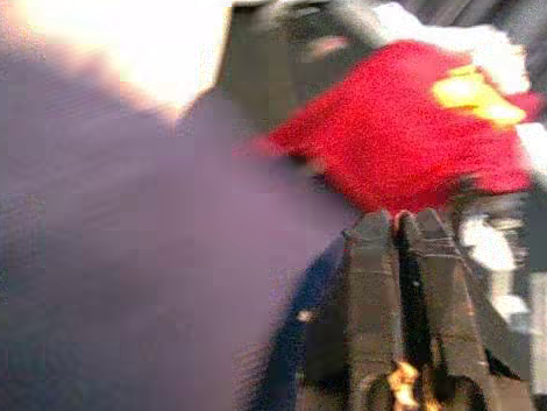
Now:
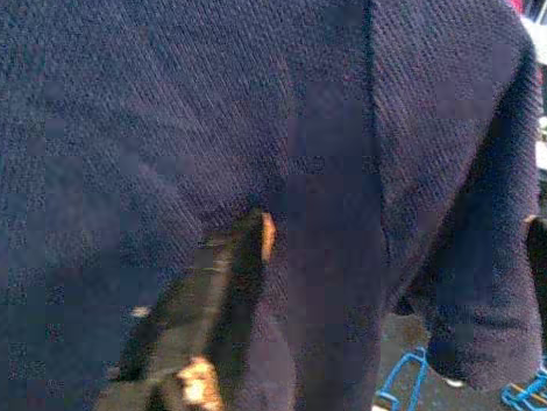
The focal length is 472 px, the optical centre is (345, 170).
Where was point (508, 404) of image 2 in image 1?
out of view
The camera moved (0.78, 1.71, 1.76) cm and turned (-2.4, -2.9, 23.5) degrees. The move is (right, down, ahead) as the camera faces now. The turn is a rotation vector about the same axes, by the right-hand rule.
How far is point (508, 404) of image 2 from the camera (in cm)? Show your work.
Match in image 1: out of view, so can't triangulate
Depth by eye ≈ 90.4 cm
